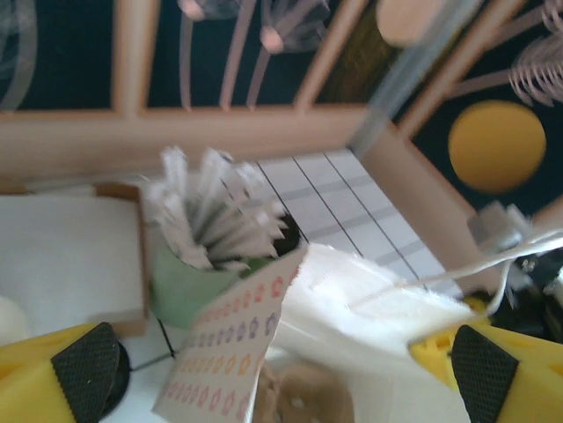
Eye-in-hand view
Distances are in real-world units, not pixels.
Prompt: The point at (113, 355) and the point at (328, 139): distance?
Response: around 84.2 centimeters

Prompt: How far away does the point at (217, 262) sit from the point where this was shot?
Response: around 41.3 centimeters

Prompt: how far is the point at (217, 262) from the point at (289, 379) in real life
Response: around 15.7 centimeters

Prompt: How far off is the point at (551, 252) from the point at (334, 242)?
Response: around 49.2 centimeters

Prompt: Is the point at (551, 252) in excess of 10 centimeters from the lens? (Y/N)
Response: Y

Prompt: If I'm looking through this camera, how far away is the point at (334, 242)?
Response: around 68.5 centimeters

